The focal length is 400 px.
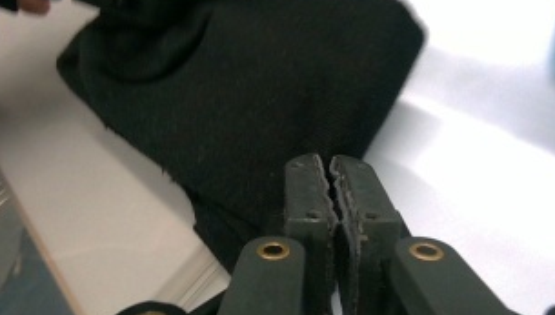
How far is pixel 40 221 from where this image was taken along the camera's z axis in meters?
0.16

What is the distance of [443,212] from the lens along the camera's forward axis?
11.4cm

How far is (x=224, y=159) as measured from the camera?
116 millimetres

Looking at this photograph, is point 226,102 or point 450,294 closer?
point 450,294

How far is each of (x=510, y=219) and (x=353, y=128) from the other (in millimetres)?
52

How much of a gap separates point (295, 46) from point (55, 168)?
123 mm

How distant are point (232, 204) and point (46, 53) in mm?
195

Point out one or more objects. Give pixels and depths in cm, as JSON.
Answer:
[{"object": "cloth", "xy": [270, 81], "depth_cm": 12.2}]

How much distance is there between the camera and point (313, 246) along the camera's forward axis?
71 mm

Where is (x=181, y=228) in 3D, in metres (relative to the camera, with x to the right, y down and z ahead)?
(-0.033, 0.025, 0.138)

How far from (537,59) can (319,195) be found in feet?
0.35

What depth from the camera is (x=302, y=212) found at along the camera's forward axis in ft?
0.24

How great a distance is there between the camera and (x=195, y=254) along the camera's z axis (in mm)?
129

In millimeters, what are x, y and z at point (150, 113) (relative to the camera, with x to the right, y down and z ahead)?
(-47, -16, 149)

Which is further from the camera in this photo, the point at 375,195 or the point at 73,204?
the point at 73,204

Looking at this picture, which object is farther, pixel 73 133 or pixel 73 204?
pixel 73 133

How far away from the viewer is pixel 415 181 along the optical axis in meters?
0.12

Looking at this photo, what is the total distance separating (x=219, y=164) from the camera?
0.383 ft
